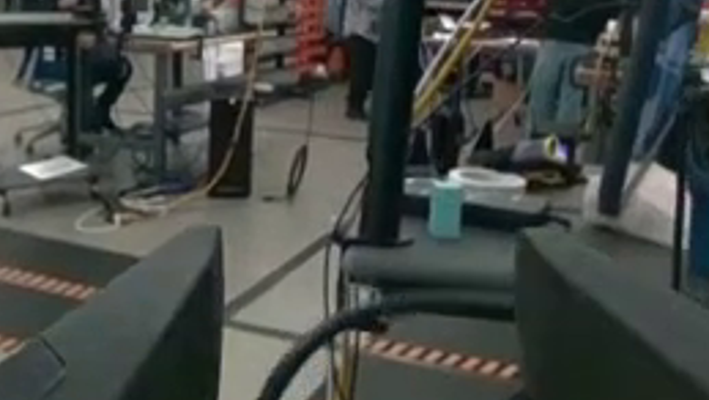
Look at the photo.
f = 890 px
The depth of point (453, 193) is 1.07 meters.
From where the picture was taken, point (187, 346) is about 0.08 meters away.
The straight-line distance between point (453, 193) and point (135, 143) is 3.72 meters.
